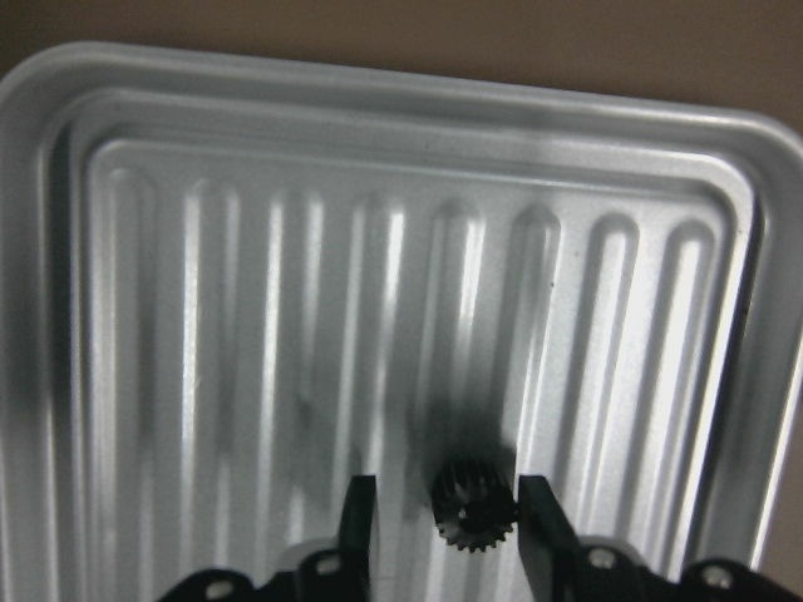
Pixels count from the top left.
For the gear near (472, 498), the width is 2.0 cm.
